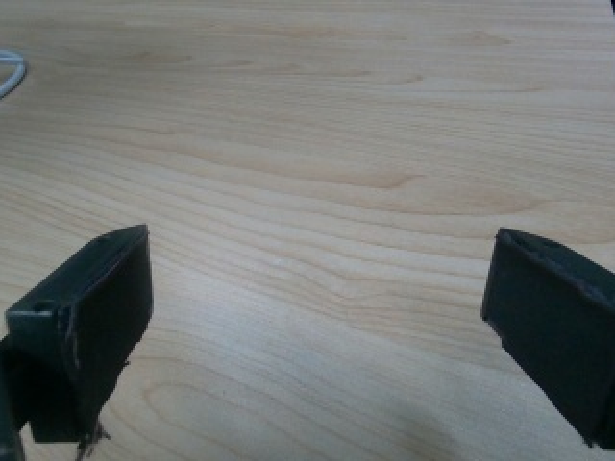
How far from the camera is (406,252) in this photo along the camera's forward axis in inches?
6.35

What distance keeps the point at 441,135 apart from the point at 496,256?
0.441 feet

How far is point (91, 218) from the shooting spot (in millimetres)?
185

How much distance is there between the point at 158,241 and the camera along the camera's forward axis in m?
0.17

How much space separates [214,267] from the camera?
0.16 meters

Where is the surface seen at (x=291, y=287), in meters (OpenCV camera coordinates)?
(-0.006, 0.021, 0.152)

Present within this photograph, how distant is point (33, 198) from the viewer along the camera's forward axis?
197 millimetres

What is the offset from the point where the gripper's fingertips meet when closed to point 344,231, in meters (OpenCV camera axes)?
(0.015, -0.006, 0.058)

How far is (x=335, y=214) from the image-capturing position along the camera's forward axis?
178 millimetres

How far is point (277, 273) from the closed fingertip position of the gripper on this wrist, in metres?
0.05

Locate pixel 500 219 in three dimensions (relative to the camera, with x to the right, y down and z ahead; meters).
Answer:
(0.076, -0.004, 0.171)

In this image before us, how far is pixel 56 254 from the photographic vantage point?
0.557 ft

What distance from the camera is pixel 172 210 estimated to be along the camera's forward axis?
0.19 metres

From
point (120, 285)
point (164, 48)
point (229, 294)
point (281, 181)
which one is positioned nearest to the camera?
point (120, 285)

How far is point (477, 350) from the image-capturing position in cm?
13.2

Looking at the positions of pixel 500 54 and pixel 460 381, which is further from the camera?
pixel 500 54

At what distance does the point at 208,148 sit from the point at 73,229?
7.8 centimetres

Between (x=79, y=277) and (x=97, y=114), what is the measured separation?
226 mm

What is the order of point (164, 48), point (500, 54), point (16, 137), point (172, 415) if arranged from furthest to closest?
point (164, 48) → point (500, 54) → point (16, 137) → point (172, 415)

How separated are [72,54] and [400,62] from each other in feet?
0.86

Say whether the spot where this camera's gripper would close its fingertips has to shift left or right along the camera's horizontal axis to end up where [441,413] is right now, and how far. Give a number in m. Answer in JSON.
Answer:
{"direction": "right", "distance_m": 0.037}

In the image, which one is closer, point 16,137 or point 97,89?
point 16,137

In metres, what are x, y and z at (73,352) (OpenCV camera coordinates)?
(-0.035, 0.018, 0.060)

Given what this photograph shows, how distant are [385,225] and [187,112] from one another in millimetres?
147

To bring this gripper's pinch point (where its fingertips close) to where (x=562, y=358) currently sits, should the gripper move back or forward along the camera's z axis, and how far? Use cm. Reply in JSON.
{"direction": "back", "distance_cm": 3.7}

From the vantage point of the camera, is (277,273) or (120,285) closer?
(120,285)
